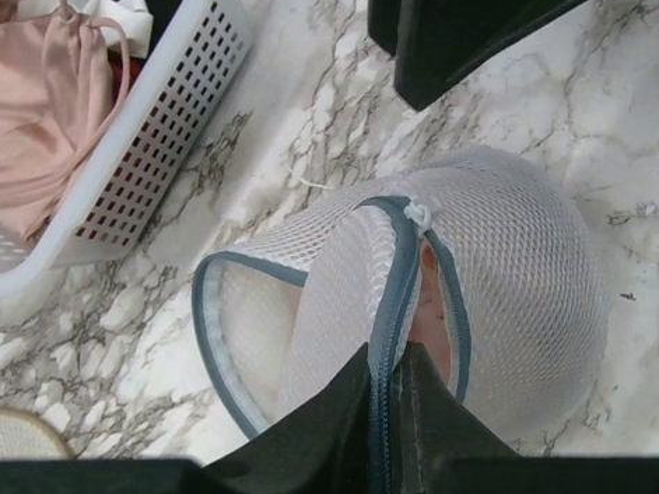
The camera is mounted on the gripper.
| the surface at <318, 122> or the surface at <109, 175> farther away | the surface at <318, 122> |
| the surface at <137, 433> or the surface at <414, 423> farther away | the surface at <137, 433> |
| the surface at <51, 34> or the surface at <484, 406> farther away | the surface at <51, 34> |
